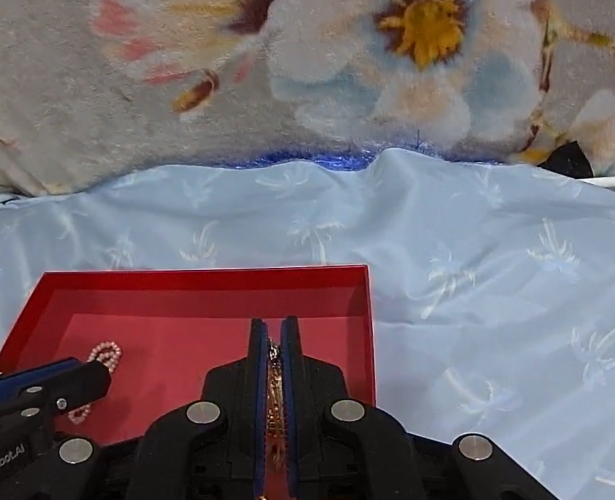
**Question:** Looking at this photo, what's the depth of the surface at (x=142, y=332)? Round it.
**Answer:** I'd estimate 28 centimeters.

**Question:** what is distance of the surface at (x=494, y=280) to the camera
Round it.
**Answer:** The depth is 25 centimeters.

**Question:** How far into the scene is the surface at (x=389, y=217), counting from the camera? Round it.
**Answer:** The depth is 29 centimeters.

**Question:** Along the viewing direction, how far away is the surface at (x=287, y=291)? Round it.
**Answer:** 26 centimeters.

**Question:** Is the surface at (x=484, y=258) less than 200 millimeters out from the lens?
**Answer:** no

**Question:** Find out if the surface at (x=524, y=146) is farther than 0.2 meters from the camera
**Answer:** yes

